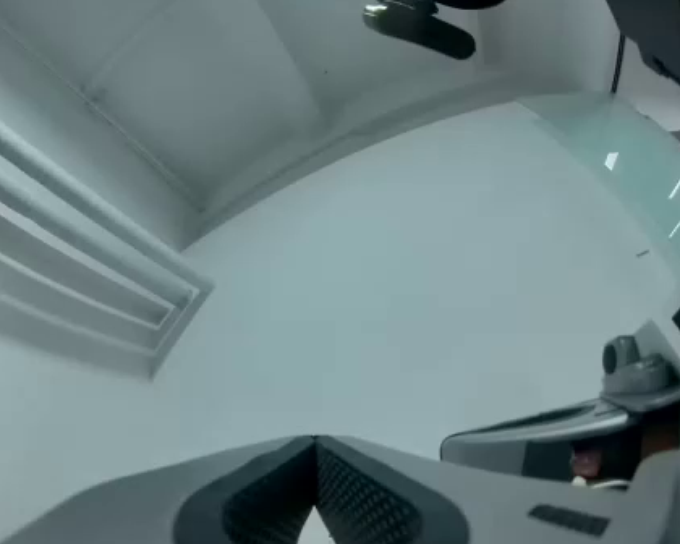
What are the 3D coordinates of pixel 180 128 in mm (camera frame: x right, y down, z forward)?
(-993, -988, 1338)

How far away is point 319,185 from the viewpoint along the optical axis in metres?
1.237

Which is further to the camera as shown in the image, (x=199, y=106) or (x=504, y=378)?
(x=199, y=106)

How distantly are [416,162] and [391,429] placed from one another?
109.5cm

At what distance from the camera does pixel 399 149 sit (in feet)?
3.932

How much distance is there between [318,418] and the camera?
655 mm

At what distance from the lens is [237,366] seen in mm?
836

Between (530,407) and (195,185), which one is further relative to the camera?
(195,185)

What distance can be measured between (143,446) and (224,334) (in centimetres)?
70.1

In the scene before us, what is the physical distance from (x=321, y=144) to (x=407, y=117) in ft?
2.069

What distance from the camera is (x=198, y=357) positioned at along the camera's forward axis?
915 mm

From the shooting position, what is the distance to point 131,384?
83.1 centimetres

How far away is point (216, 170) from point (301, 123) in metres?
0.709

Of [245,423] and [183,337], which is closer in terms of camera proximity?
[245,423]

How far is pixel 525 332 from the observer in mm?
614

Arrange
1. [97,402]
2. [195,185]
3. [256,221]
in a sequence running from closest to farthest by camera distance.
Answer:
1. [97,402]
2. [256,221]
3. [195,185]

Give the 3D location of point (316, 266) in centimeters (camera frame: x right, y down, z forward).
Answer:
(-9.1, -2.4, 96.3)

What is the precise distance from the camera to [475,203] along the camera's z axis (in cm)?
89.9

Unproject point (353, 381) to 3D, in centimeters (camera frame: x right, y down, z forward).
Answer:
(4.7, 32.7, 68.8)

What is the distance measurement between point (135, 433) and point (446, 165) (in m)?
1.862

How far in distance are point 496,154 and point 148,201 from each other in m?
1.888

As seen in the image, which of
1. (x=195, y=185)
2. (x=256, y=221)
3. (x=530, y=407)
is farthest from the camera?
(x=195, y=185)

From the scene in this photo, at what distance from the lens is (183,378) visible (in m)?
0.880
